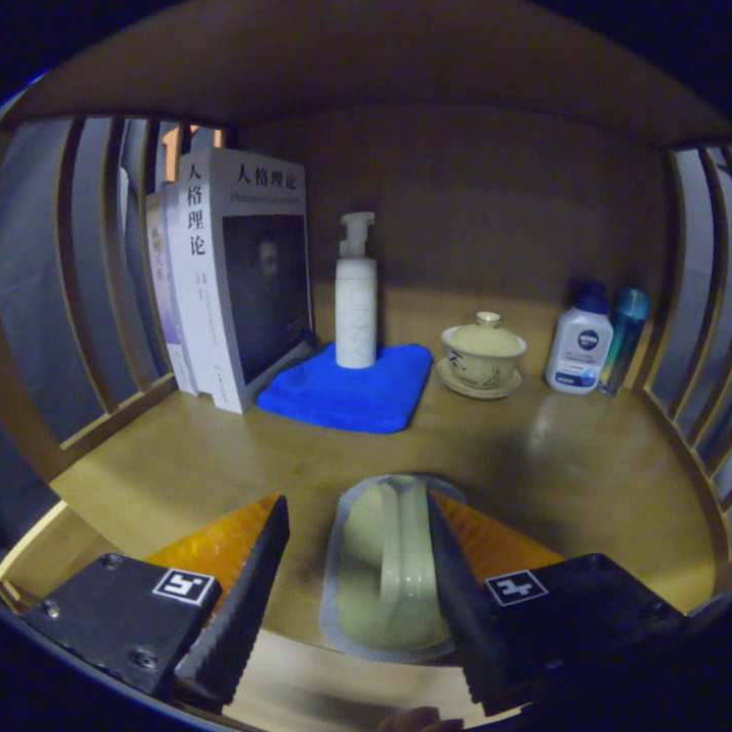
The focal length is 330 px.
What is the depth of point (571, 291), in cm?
29.4
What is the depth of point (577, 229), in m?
0.257
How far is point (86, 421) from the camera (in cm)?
80.0
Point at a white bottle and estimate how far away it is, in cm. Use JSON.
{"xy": [581, 344], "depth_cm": 28.4}
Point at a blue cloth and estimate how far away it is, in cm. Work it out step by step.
Pixel: (359, 400)
Opposite edges: (269, 386), (422, 389)
Span in the image = √((422 - 269)² + (389 - 386)²) = 153 px
Physical span ≈ 14.2 cm
Distance from the camera = focal length · physical span / span in the image = 330 · 14.2 / 153 = 30.6 cm
